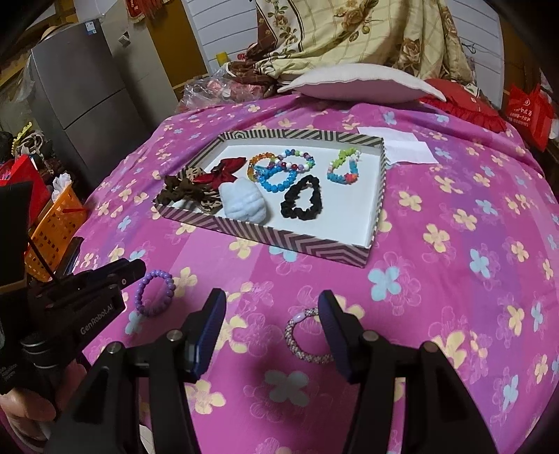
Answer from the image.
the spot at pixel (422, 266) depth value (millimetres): 185
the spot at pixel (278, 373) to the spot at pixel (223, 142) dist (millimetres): 441
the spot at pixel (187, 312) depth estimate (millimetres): 220
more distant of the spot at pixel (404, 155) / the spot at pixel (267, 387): spot at pixel (404, 155)
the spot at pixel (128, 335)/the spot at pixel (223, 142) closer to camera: spot at pixel (128, 335)
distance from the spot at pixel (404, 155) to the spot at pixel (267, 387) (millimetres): 385
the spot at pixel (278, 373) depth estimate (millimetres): 162
